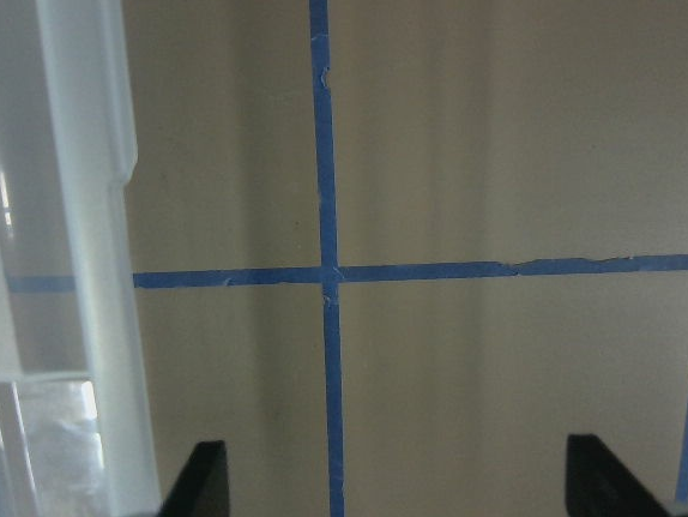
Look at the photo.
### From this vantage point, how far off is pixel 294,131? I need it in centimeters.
About 31.7 cm.

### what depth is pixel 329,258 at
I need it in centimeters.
Somewhere near 33.6 cm.

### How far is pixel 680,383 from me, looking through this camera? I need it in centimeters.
Looks like 36.2 cm.

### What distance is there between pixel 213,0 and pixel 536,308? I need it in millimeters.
Roughly 262 mm in a straight line.

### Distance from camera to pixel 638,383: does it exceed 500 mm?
No.

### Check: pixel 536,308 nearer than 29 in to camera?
Yes.

